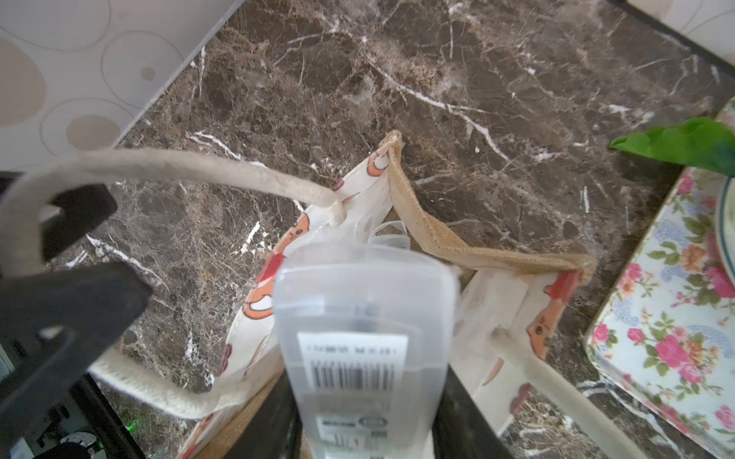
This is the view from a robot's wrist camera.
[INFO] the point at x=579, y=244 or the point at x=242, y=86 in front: the point at x=579, y=244
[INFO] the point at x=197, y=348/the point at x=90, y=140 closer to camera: the point at x=197, y=348
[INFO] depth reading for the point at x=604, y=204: 26.4 centimeters
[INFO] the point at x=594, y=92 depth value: 28.1 centimeters
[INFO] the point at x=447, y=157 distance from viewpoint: 28.9 centimeters
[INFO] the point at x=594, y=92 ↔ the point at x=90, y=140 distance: 65.1 centimeters
